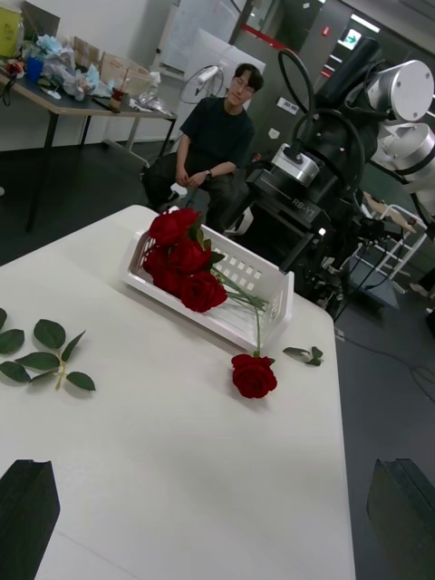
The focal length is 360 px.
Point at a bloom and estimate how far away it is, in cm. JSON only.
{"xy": [251, 377], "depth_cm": 64.1}
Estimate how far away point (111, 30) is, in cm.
280.7
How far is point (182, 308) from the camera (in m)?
0.736
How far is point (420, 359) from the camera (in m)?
3.182
